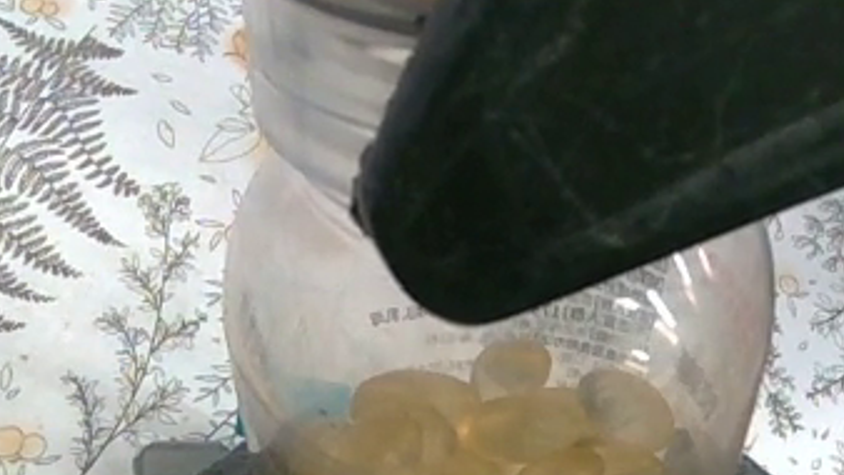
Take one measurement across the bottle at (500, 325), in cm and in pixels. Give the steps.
Physical size ≈ 4.7 cm
Opposite edges: (225, 325), (770, 325)
Apparent size = 770 - 225 = 545 px
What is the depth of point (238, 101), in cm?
41.0
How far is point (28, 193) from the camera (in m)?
0.368
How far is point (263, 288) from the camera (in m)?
0.086
